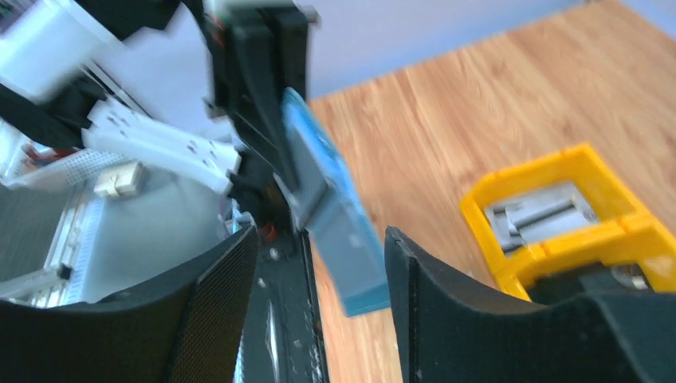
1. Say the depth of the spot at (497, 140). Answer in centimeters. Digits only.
58.3
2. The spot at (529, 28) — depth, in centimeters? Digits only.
70.4
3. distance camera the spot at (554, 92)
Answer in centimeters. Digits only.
60.1
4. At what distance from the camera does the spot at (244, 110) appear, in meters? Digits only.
0.271
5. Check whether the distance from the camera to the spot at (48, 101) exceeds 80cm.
No.
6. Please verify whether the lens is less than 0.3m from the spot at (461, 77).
No.
